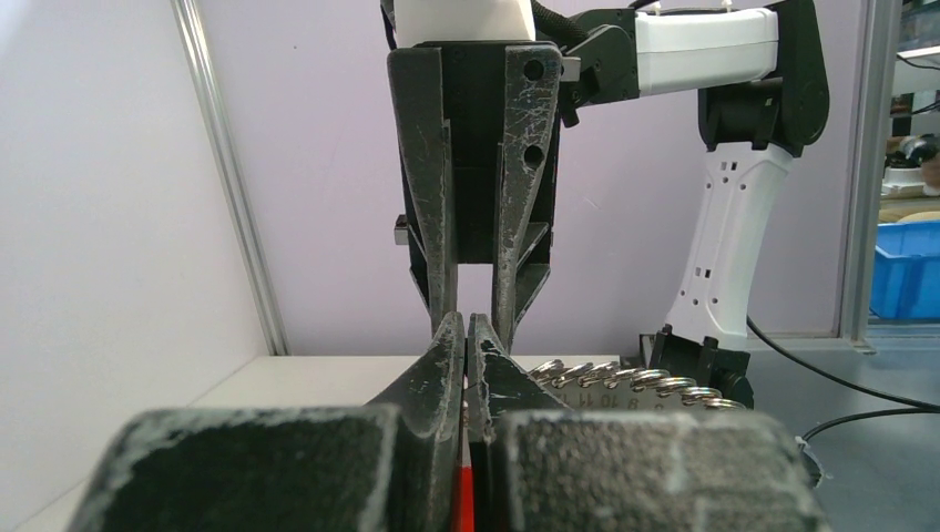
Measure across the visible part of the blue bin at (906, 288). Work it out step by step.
Physical size ≈ 14.6 cm
Opposite edges: (905, 224), (905, 318)
Apparent size = 318 - 224 = 94 px
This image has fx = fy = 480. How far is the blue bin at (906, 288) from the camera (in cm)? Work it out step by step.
Distance from the camera = focal length * physical size / apparent size = 480 * 14.6 / 94 = 74.6 cm
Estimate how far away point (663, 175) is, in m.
0.733
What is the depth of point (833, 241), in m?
0.693
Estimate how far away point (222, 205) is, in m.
0.893
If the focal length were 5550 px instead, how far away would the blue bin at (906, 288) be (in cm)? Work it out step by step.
Distance from the camera = focal length * physical size / apparent size = 5550 * 14.6 / 94 = 862.0 cm
